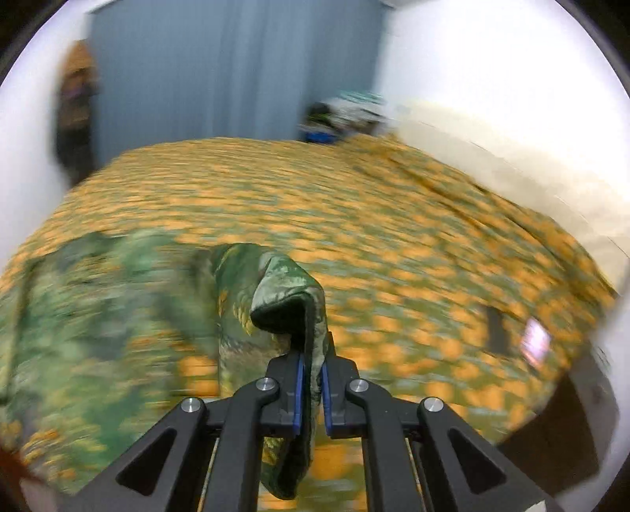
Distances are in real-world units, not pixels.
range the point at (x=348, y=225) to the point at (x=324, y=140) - 178.4 centimetres
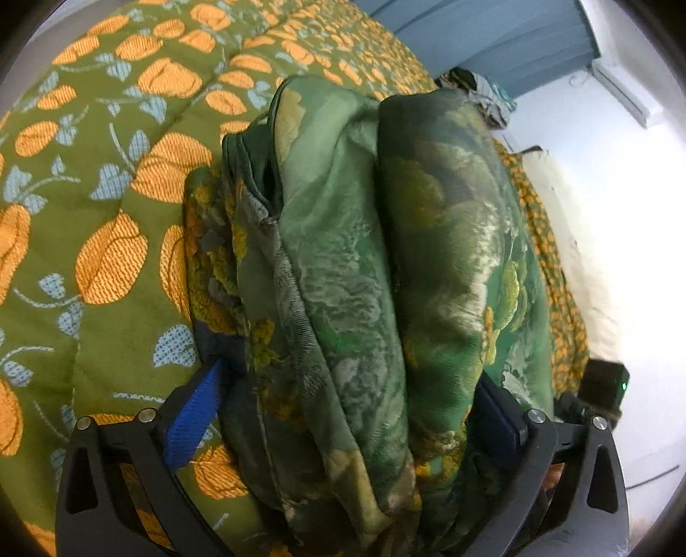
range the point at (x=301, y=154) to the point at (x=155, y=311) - 8.1 centimetres
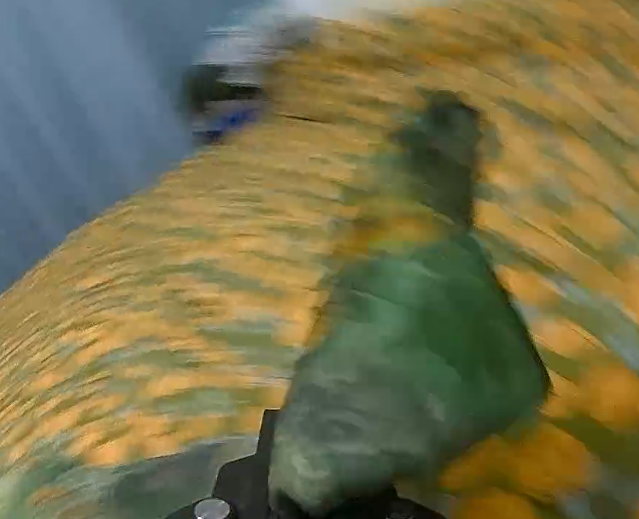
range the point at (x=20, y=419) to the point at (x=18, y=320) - 58.4 centimetres
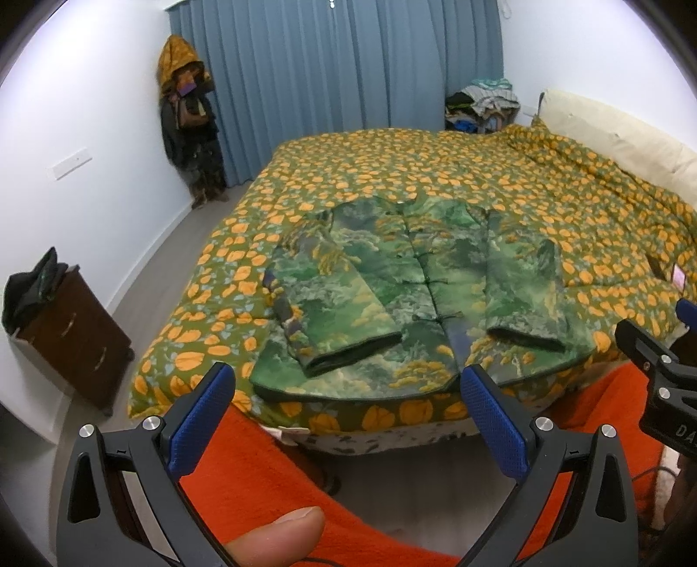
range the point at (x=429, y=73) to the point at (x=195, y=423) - 276.5 centimetres
